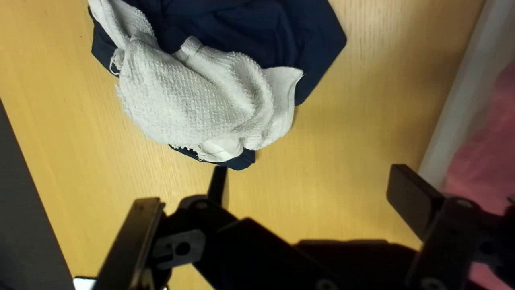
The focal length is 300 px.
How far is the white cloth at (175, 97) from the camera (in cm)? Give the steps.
Physical size ≈ 12.1 cm
Edge pixels: (159, 142), (198, 40)
Size in pixels = √((198 - 159)² + (142 - 40)²) = 109 px
Depth = focal length · physical size / size in pixels = 300 · 12.1 / 109 = 33.3 cm
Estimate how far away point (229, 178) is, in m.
0.47
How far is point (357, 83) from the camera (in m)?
0.39
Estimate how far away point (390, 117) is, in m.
0.40
